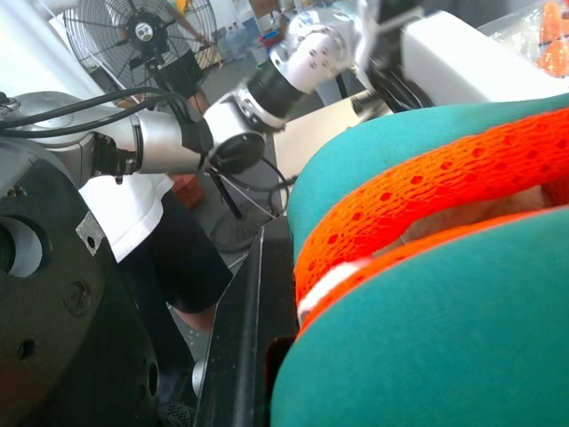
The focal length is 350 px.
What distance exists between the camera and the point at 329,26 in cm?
32.2

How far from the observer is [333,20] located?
32.0cm

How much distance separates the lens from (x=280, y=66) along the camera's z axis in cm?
35.3

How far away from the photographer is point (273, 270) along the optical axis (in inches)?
2.68

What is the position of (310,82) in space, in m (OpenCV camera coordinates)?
(0.031, -0.132, 0.353)

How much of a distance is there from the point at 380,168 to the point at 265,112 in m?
0.326

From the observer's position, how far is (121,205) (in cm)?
51.6

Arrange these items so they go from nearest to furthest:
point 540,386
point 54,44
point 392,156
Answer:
point 540,386, point 392,156, point 54,44

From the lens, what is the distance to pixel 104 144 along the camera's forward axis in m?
0.306

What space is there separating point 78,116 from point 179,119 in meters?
0.101

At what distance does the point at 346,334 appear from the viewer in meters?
0.054

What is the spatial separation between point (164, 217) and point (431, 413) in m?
0.665

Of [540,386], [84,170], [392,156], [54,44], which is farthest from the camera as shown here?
[54,44]

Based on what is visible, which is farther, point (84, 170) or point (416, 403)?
point (84, 170)

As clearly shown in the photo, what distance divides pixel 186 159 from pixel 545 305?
0.357 meters

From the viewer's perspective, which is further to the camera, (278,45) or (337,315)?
(278,45)

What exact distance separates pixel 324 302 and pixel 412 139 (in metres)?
0.035

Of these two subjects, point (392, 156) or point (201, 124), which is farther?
point (201, 124)

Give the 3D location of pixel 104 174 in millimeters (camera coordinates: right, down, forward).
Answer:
(-162, -35, 322)

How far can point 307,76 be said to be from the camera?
0.347m

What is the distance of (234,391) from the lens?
0.198 ft

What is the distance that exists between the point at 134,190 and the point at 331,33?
36.2 centimetres

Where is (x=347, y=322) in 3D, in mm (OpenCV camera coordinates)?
(10, 17, 54)
